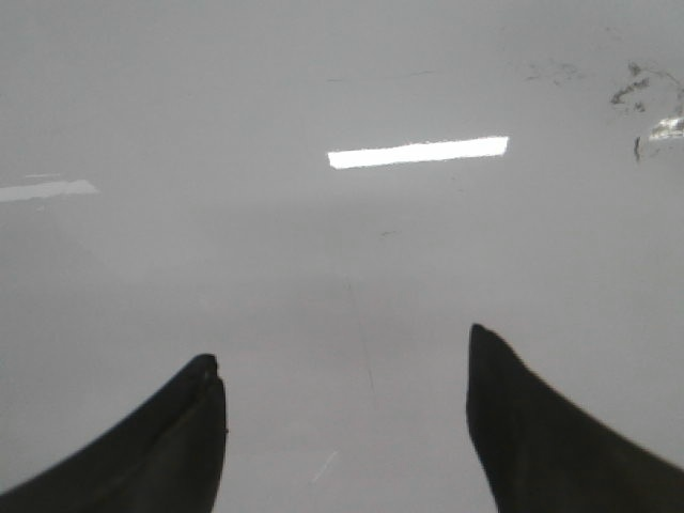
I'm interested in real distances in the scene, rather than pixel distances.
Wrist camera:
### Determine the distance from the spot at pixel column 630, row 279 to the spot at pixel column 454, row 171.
5.3 inches

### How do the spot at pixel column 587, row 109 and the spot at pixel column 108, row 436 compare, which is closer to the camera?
The spot at pixel column 108, row 436

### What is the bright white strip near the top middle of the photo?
A reflection of a light

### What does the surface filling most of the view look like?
It is a smooth, glossy, pale grey surface with a few scuffs and marks.

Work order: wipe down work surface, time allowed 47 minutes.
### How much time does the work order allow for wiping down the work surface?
The work order allows 47 minutes.

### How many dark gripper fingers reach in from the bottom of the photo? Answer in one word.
Two

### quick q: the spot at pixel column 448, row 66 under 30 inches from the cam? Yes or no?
Yes

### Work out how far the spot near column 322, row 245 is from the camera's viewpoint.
13.9 inches

